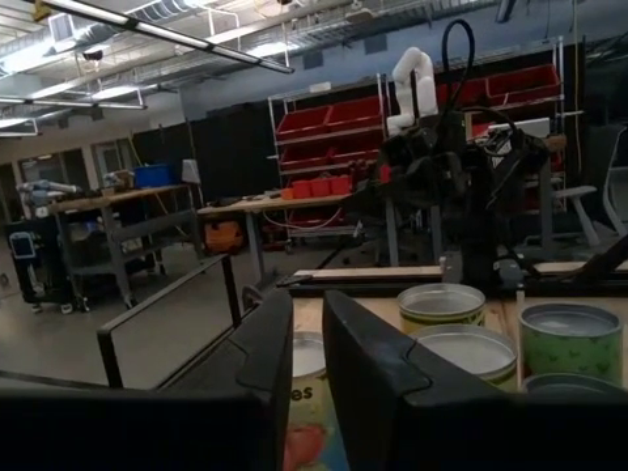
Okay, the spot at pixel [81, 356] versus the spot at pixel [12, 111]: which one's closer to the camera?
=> The spot at pixel [81, 356].
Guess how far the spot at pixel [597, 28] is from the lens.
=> 4.29 metres.
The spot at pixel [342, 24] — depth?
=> 4.69 metres.
